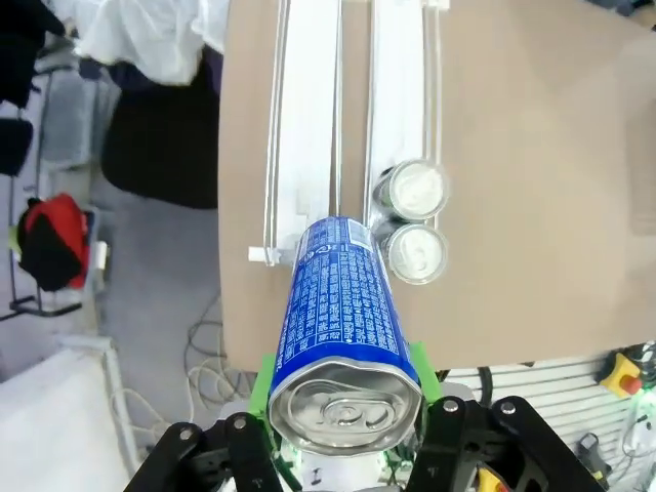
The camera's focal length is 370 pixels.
What's the 3D distance the white dispenser at (x=308, y=123) to the spot at pixel (x=75, y=441) in metres? roughly 1.520 meters
Would you say the blue-and-white can at (x=343, y=318) or the white dispenser at (x=308, y=123) is farther from the camera? The white dispenser is farther.
How far away does the spot at pixel (x=606, y=433) sit from the point where this was shot in metres? Somewhere near 0.664 meters.
Which is at less depth: the spot at pixel (x=122, y=153) or the spot at pixel (x=25, y=220)? The spot at pixel (x=122, y=153) is in front.
